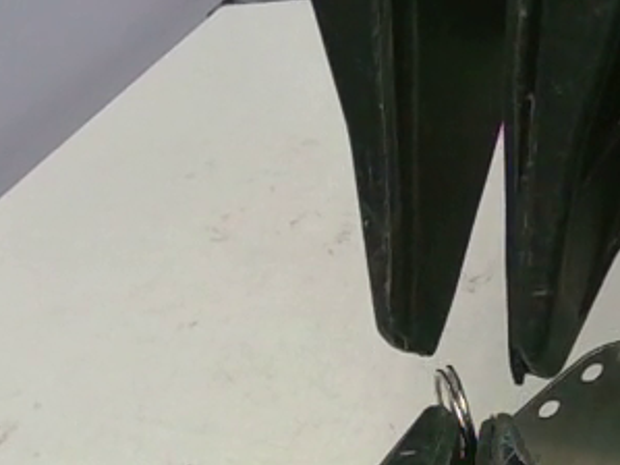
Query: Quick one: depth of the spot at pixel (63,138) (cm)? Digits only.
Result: 86.2
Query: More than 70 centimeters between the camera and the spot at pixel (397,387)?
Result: nope
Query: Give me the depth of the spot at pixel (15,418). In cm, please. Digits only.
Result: 52.1
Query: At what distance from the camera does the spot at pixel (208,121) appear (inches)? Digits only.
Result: 29.2
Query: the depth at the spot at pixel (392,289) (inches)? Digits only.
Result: 6.4
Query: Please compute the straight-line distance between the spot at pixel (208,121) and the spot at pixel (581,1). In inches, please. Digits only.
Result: 24.4
